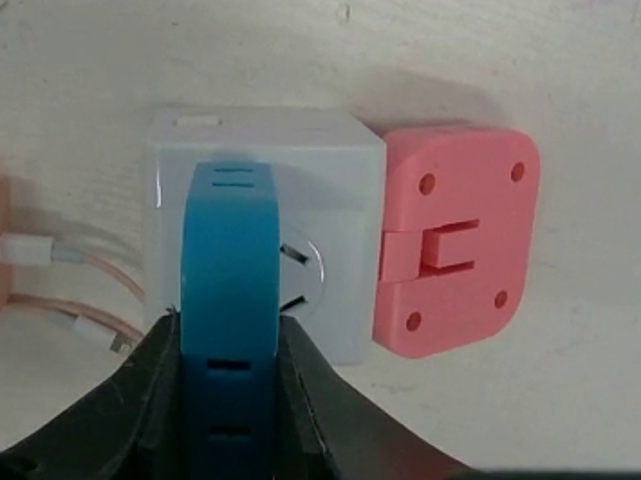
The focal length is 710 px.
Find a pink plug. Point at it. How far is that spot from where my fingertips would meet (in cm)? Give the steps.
Where the fingertips would meet: pixel (229, 333), depth ≈ 14.9 cm
Pink plug: pixel (461, 181), depth ≈ 20.0 cm
Ahead = object depth - fingertip depth = 20.0 - 14.9 = 5.1 cm
Right of the fingertips ≈ 6.5 cm
Down from the fingertips ≈ -3.7 cm
Total distance = √(ahead² + right² + down²) = √(5.1² + 6.5² + (-3.7)²) = 9.1 cm
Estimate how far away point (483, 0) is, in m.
0.21
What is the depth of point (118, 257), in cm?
23.6
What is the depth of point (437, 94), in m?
0.22
